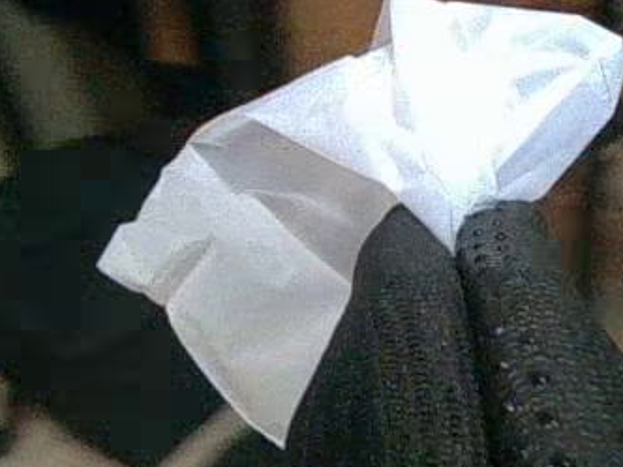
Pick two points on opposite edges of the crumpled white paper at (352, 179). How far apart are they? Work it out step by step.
Physical size ≈ 8.1 cm
Opposite edges: (183, 343), (528, 10)
Size in the image = √((528 - 183)² + (343 - 10)²) = 479 px
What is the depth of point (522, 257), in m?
0.077
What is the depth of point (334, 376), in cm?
6.5
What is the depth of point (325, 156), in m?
0.107
